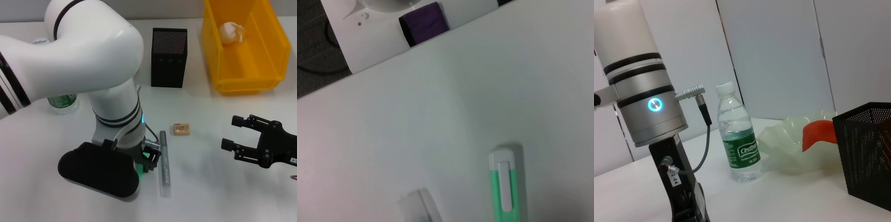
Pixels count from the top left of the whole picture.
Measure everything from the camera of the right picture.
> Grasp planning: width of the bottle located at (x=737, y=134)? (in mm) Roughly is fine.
59
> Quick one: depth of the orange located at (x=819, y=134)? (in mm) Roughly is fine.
473
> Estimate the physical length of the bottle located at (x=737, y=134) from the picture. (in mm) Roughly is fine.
176
